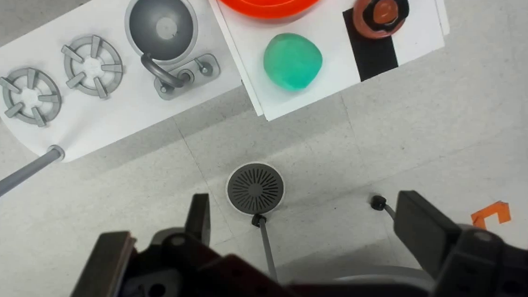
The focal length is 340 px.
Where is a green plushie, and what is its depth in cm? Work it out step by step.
Position in the image: (293, 59)
Endpoints: (267, 45), (315, 77)
Apparent size = sqrt((315 - 267)^2 + (77 - 45)^2) = 58 px
Physical size: about 6.4 cm
Distance from the camera = focal length * physical size / apparent size = 340 * 6.4 / 58 = 37.5 cm
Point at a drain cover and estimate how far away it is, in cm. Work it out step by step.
Position in the image: (256, 183)
Endpoints: (226, 188), (284, 188)
Apparent size = 284 - 226 = 58 px
Physical size: about 22.6 cm
Distance from the camera = focal length * physical size / apparent size = 340 * 22.6 / 58 = 132.5 cm
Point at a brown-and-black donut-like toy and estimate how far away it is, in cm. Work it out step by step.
Position in the image: (380, 15)
Endpoints: (353, 19), (404, 19)
Apparent size = 404 - 353 = 51 px
Physical size: about 5.6 cm
Distance from the camera = focal length * physical size / apparent size = 340 * 5.6 / 51 = 37.3 cm
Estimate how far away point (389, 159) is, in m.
1.343
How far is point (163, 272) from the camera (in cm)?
11.0
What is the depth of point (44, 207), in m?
1.393
